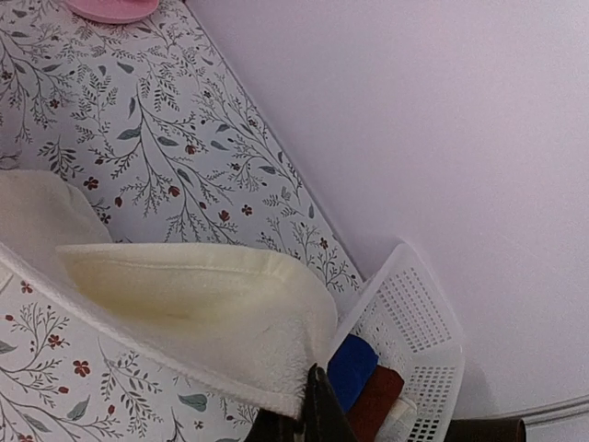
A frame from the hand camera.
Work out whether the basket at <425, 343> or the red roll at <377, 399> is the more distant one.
basket

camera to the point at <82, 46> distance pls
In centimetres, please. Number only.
34.8

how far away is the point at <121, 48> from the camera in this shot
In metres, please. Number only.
0.396

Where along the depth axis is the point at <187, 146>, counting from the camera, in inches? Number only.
16.2

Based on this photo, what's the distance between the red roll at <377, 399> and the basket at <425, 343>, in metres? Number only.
0.201

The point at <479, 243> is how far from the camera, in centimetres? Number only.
41.7

